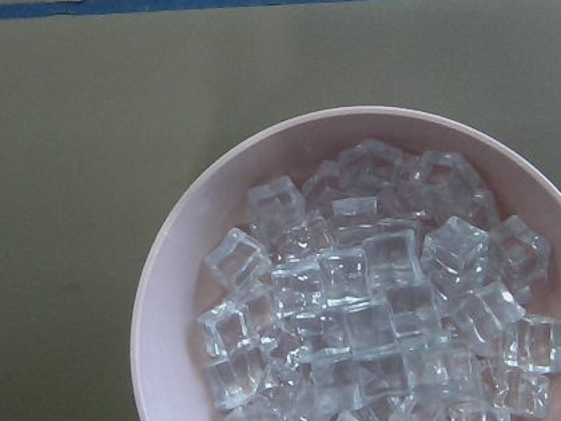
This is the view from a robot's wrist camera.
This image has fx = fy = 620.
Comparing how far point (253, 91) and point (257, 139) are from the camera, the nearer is point (257, 139).
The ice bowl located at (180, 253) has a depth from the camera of 11.5 inches.
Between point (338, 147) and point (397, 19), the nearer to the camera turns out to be point (338, 147).
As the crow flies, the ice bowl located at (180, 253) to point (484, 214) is 5.7 inches.
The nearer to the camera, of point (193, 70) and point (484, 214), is point (484, 214).
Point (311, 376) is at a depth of 12.0 inches.
